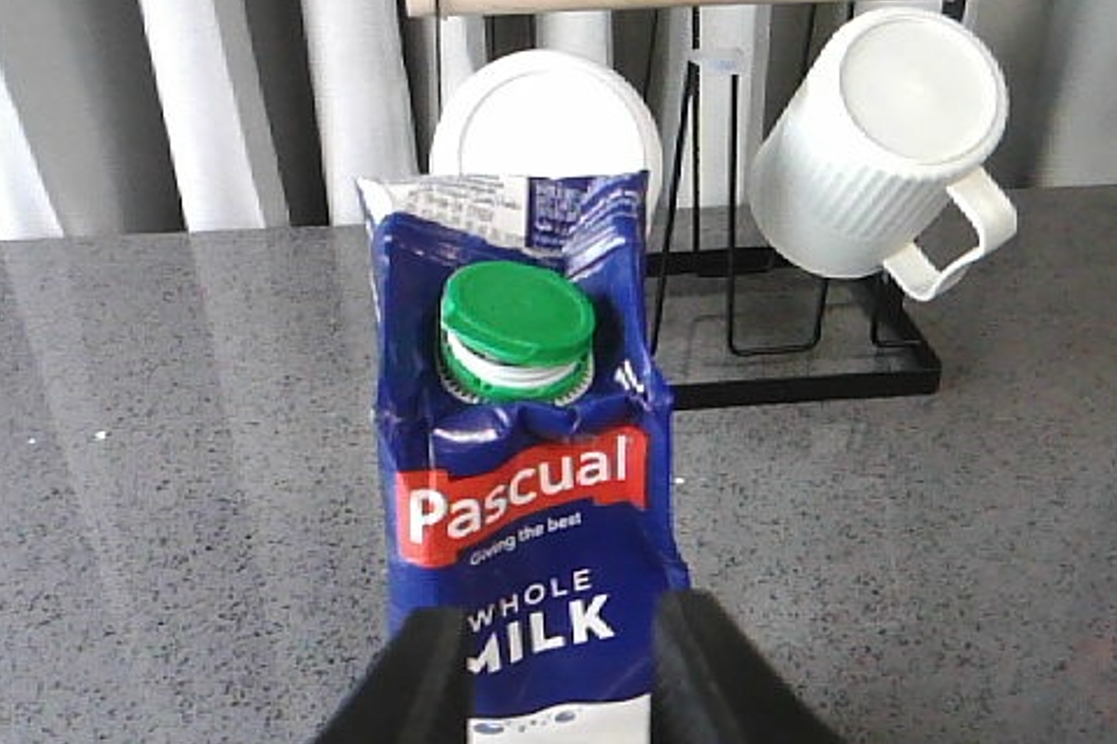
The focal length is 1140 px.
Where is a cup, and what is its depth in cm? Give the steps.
Pixel: (884, 136)
Edges: (832, 276), (980, 44)
Size in pixels = √((980 - 832)² + (276 - 44)²) = 275 px
True size ≈ 11.1 cm
Depth = focal length · true size / size in pixels = 1140 · 11.1 / 275 = 46.0 cm
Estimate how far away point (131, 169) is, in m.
0.659
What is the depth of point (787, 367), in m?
0.541
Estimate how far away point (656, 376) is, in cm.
21.9
